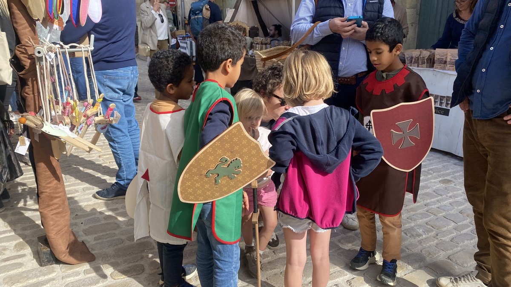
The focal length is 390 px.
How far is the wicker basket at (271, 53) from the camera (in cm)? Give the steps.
Endpoints: (254, 55), (290, 47)
True size: about 30.7 cm
Size in the image = sqrt((290 - 254)^2 + (55 - 47)^2) = 37 px
Depth = focal length * true size / size in the image = 390 * 30.7 / 37 = 323.6 cm
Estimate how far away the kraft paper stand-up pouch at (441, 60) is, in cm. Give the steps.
Endpoints: (441, 48), (439, 69)
True size: about 27.9 cm
Size in the image = sqrt((441 - 439)^2 + (69 - 48)^2) = 21 px
Depth = focal length * true size / size in the image = 390 * 27.9 / 21 = 518.1 cm
